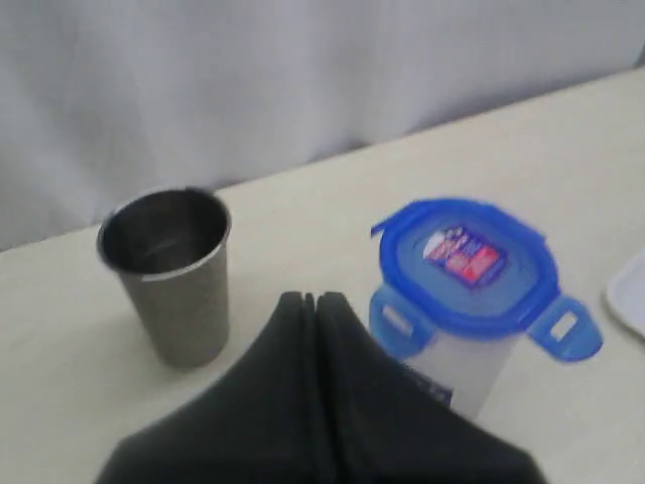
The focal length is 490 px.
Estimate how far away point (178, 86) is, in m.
0.479
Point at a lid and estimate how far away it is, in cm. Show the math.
Pixel: (478, 269)
Edges: (403, 208), (535, 319)
Span in pixels = √((535 − 403)² + (319 − 208)²) = 172 px
Actual span ≈ 8.8 cm
Depth = focal length × actual span ÷ span in pixels = 490 × 8.8 ÷ 172 = 25.1 cm
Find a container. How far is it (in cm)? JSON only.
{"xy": [469, 286], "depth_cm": 23.9}
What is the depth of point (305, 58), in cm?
52.2
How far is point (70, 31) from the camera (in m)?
0.411
